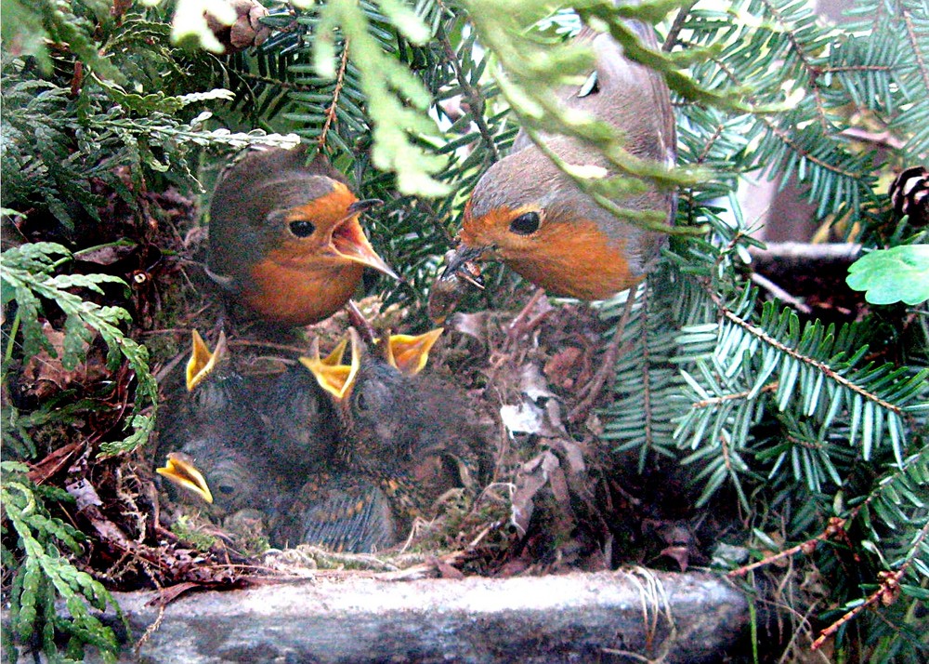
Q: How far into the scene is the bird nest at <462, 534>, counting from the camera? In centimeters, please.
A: ~34.4 centimeters
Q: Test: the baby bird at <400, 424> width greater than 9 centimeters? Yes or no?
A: no
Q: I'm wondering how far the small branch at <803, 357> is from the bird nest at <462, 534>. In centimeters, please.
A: ~13.8 centimeters
